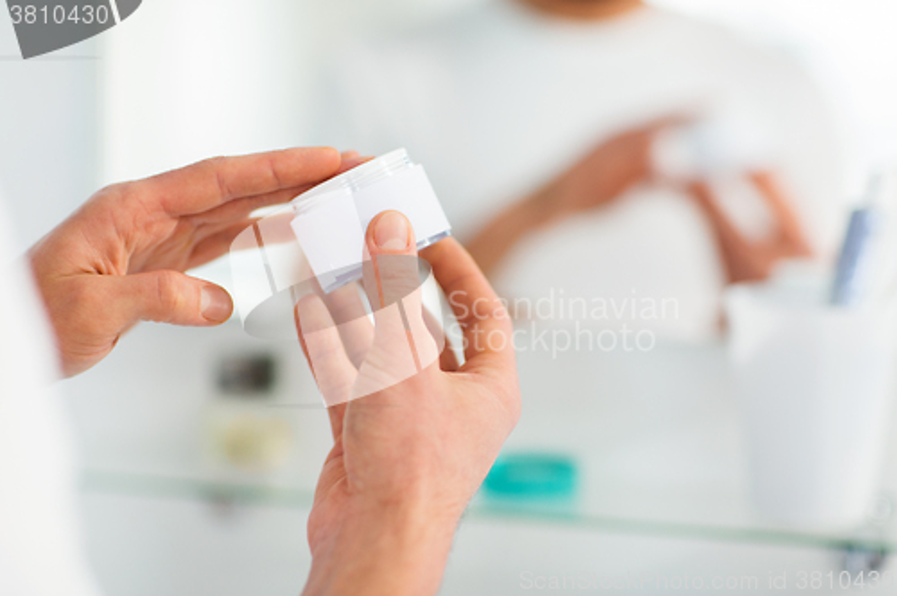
(1) I'd like to know the width of the white plastic container at (356, 210). Give it in centimetres. Answer in JSON.
Solution: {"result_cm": 5.6}
(2) What is the distance between the camera and the white plastic container at (356, 210)? Give it in centimetres. Answer in JSON.
Solution: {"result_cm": 35.1}
